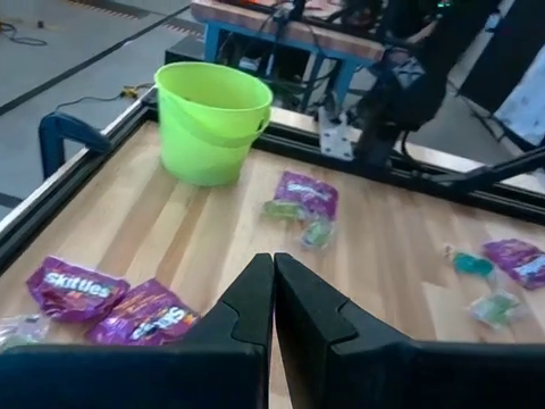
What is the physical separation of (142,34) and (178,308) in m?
4.061

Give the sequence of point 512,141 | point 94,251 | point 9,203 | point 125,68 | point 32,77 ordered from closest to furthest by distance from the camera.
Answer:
point 94,251 → point 9,203 → point 32,77 → point 125,68 → point 512,141

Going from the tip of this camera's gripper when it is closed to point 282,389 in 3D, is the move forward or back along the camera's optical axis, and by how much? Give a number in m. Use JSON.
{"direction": "forward", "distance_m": 0.181}

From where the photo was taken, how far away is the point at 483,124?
379.5cm

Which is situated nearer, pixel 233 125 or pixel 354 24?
pixel 233 125

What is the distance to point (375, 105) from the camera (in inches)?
21.43

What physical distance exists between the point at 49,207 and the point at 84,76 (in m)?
2.763

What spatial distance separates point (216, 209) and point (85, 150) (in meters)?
0.182

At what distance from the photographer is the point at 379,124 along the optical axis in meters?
0.554

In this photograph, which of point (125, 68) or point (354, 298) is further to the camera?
point (125, 68)

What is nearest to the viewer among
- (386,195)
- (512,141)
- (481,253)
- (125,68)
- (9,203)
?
(481,253)

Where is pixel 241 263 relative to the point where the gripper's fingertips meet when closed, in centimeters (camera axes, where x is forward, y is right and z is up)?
(27.7, -3.4, -4.2)

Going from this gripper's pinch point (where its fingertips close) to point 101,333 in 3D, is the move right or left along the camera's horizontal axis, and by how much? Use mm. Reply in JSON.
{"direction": "left", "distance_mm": 134}

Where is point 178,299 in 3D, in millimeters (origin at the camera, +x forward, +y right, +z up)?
(330, -86, -87)

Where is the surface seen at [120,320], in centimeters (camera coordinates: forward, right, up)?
(28.4, -12.1, -9.3)

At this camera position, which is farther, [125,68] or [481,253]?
[125,68]

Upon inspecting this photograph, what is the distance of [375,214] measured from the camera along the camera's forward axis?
0.523 meters

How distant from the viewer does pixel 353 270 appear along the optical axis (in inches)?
16.51

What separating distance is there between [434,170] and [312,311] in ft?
2.054

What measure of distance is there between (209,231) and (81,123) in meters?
0.213

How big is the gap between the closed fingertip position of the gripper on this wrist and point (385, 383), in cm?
6.8

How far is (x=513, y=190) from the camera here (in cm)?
63.8

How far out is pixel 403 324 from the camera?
0.378 m

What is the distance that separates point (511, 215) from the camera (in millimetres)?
605

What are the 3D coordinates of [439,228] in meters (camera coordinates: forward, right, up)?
(0.530, 0.231, -0.034)

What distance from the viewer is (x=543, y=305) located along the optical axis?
0.455m

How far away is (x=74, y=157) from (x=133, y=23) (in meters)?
4.227
